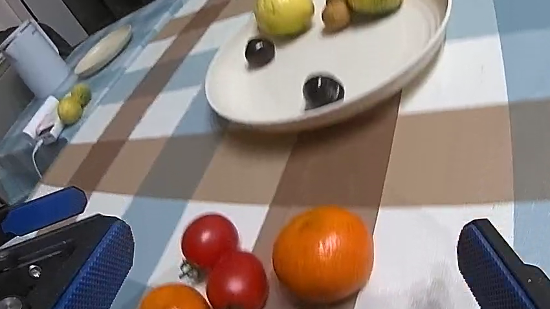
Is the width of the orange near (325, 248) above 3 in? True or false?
False.

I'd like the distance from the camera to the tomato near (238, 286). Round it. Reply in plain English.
Relative to the camera, the tomato near (238, 286) sits at a depth of 6 in.

